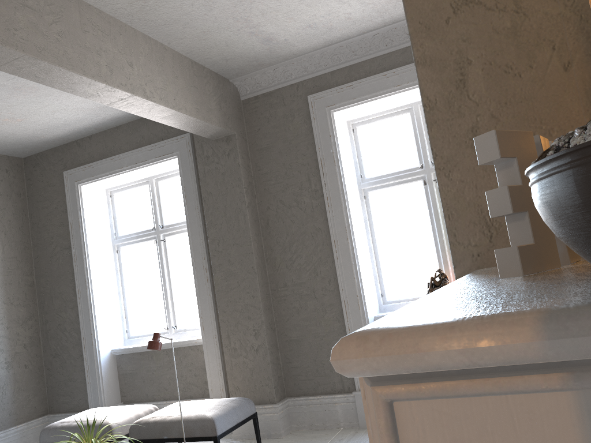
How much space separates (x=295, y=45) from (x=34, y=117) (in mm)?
2689

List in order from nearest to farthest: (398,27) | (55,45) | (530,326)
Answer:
(530,326)
(55,45)
(398,27)

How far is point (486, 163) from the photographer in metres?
0.50

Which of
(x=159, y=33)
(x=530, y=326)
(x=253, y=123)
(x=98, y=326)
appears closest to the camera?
(x=530, y=326)

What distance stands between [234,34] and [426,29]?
341cm

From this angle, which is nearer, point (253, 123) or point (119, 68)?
point (119, 68)

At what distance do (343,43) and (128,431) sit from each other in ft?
11.9

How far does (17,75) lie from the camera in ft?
9.86

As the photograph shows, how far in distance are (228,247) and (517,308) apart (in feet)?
15.1

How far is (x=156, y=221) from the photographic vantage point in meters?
5.80

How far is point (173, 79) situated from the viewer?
4.01m

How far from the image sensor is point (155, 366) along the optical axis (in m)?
5.53

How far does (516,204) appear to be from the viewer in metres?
0.48

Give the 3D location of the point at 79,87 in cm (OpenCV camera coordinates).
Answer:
(-154, -86, 329)

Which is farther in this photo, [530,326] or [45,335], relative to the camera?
[45,335]

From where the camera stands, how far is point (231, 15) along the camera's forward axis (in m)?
3.72

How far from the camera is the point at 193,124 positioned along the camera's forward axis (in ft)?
14.3

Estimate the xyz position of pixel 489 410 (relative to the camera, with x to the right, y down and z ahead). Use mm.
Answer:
(79, 87, 234)

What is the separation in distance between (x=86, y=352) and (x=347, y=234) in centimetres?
329

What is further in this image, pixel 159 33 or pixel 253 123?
pixel 253 123

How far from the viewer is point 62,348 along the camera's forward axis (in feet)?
18.9

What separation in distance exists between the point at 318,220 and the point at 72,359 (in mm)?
3337

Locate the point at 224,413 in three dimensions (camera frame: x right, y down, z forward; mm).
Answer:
(-700, 1448, 3858)
